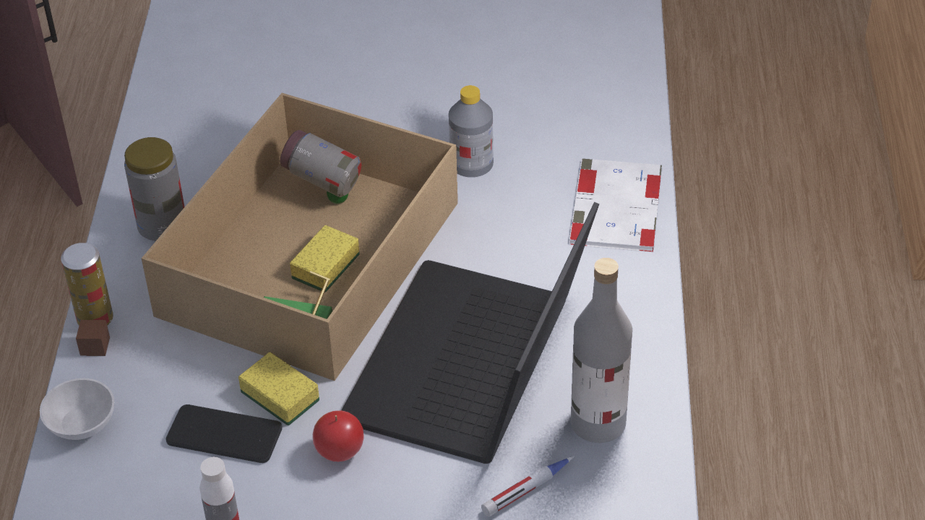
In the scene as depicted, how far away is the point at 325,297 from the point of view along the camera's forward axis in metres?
2.592

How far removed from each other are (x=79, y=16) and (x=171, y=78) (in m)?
1.329

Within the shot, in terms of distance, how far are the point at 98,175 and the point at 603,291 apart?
1.859 m

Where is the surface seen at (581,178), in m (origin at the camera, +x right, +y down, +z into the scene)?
(0.185, -0.128, 2.752)

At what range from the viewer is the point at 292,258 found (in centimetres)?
265.2

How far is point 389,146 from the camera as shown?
2710 millimetres

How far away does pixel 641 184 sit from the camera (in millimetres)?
2739

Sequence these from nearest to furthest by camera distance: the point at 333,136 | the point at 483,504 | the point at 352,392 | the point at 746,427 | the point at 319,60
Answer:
1. the point at 483,504
2. the point at 352,392
3. the point at 333,136
4. the point at 319,60
5. the point at 746,427

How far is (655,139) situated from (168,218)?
2.568 feet

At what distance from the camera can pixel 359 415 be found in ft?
7.938

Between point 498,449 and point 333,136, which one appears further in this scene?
point 333,136

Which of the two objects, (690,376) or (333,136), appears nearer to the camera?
(333,136)

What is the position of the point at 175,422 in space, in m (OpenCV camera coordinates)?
(-0.393, 0.222, 2.423)

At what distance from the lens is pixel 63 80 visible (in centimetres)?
402.8

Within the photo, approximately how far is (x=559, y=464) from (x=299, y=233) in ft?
1.954

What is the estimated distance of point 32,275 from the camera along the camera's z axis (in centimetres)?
358.5

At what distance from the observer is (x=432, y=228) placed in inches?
104.84
